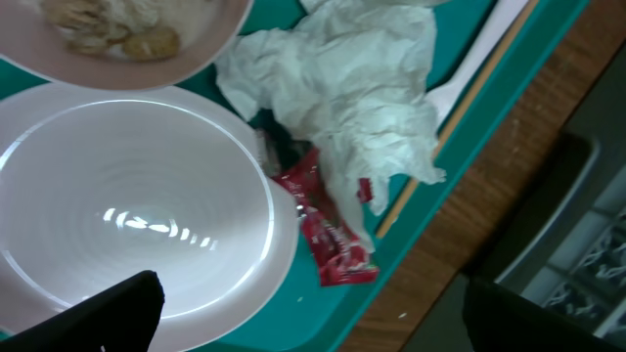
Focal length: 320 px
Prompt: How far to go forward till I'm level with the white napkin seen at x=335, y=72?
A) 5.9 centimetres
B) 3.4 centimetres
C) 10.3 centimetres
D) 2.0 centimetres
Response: C) 10.3 centimetres

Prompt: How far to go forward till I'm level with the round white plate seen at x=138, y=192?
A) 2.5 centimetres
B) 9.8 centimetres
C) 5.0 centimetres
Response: B) 9.8 centimetres

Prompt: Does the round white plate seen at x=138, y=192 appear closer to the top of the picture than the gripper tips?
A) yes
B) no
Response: A) yes

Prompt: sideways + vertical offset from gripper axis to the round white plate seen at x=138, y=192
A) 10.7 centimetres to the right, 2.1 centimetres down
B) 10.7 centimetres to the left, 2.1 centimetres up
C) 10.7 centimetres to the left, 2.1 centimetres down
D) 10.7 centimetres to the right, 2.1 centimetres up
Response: C) 10.7 centimetres to the left, 2.1 centimetres down

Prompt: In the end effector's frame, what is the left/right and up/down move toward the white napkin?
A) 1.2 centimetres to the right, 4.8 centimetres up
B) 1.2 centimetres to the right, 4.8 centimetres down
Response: A) 1.2 centimetres to the right, 4.8 centimetres up

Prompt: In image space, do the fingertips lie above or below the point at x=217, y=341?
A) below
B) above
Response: B) above

